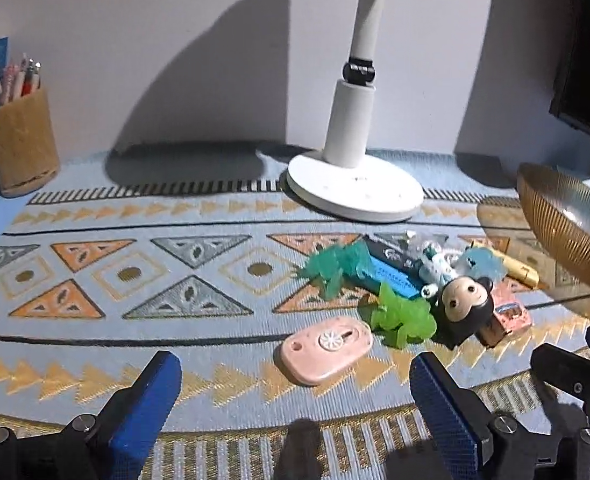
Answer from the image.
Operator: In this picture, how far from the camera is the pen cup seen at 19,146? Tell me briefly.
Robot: 28.6 centimeters from the camera.
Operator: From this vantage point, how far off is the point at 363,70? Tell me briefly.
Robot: The point at 363,70 sits about 32.7 centimeters away.
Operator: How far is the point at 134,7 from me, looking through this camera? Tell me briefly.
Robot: It's 29.5 centimeters away.
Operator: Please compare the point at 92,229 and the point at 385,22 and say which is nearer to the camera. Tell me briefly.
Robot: Going with the point at 92,229.
